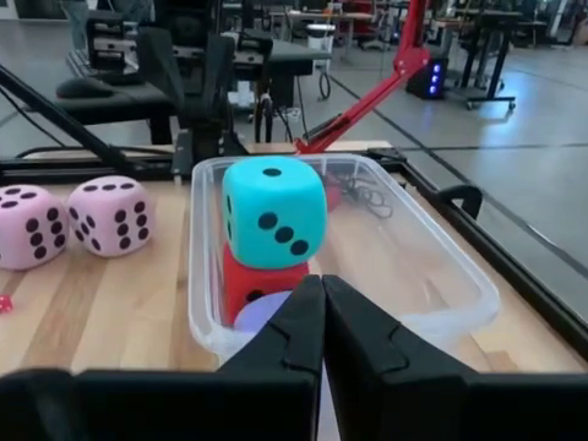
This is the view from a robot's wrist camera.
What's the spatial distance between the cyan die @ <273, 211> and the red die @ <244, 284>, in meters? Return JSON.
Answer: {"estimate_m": 0.078}
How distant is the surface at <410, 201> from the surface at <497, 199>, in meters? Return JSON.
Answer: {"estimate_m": 2.557}
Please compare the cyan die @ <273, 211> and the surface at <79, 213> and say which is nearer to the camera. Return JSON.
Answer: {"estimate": "cyan die @ <273, 211>"}
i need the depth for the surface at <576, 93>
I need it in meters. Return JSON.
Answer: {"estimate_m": 5.093}
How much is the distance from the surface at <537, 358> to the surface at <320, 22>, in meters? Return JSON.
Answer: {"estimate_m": 5.419}
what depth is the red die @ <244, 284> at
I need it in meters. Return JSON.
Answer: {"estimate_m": 0.359}
